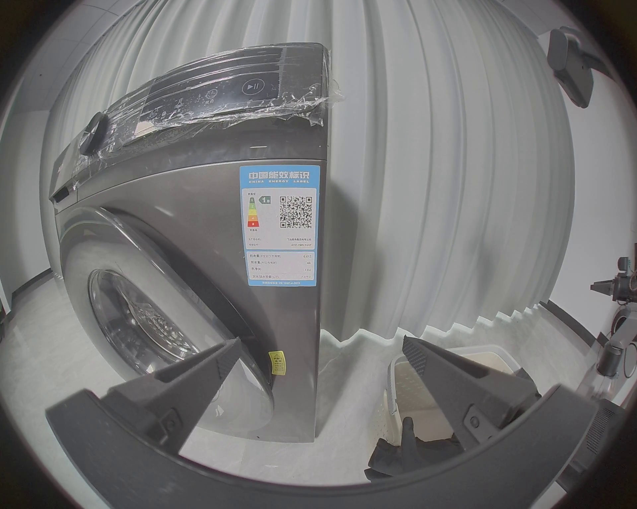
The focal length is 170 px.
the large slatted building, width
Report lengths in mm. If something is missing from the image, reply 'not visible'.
not visible
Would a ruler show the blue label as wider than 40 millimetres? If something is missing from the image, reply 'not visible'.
yes
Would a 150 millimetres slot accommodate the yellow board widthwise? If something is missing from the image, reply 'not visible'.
not visible
